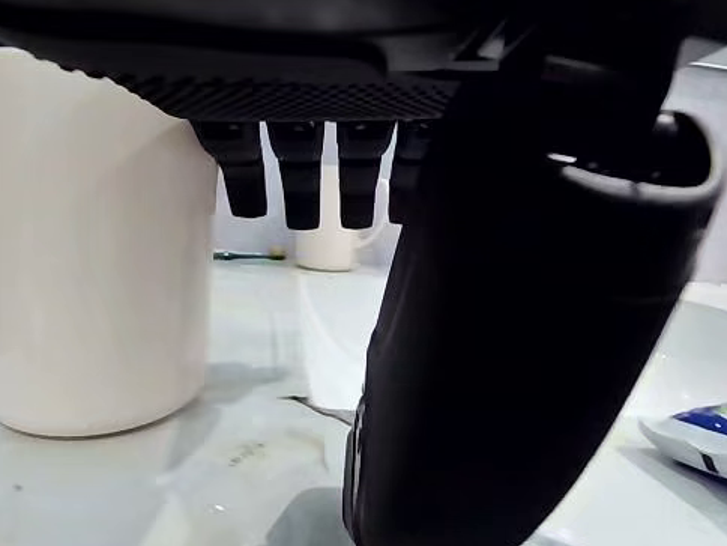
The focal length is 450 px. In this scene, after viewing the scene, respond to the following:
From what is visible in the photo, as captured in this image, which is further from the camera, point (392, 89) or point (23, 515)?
point (23, 515)

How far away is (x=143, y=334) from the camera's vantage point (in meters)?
0.144

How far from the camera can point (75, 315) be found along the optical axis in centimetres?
13.2

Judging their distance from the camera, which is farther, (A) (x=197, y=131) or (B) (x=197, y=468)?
(B) (x=197, y=468)

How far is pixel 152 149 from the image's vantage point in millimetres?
132

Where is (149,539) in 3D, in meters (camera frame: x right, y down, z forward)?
(-0.053, 0.065, 0.114)

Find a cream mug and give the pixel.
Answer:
(95,241)

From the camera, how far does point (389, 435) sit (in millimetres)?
62

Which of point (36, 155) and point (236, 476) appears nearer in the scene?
point (36, 155)

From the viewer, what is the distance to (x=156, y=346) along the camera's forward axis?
0.149m

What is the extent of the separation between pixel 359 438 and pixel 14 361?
0.115 metres

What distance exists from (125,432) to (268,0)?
0.156m

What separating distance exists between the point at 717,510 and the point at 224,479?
0.486ft

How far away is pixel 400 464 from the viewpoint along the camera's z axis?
62mm

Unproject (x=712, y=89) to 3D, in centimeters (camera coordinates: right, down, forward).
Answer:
(49.7, -26.2, 63.1)

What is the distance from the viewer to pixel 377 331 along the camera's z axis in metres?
0.068

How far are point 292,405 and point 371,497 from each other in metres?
0.128

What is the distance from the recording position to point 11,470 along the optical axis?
0.439ft
